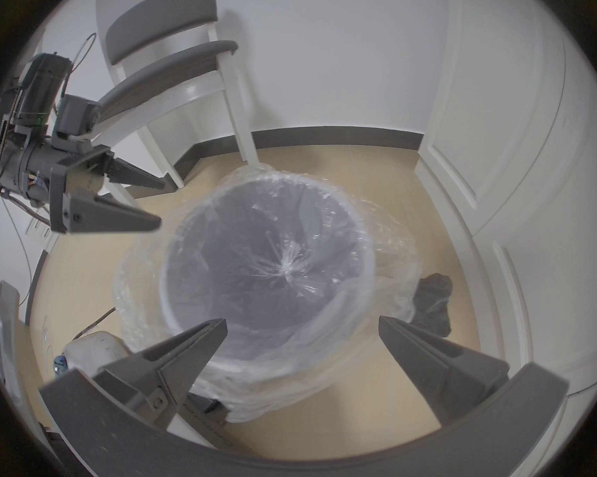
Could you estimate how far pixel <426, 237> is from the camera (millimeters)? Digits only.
408
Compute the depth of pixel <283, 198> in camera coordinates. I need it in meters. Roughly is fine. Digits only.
0.25
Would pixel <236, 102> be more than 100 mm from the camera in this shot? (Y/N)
Y
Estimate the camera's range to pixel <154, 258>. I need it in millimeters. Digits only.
453
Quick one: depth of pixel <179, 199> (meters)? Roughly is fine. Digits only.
0.61
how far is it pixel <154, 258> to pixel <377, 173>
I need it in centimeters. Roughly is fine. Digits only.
88
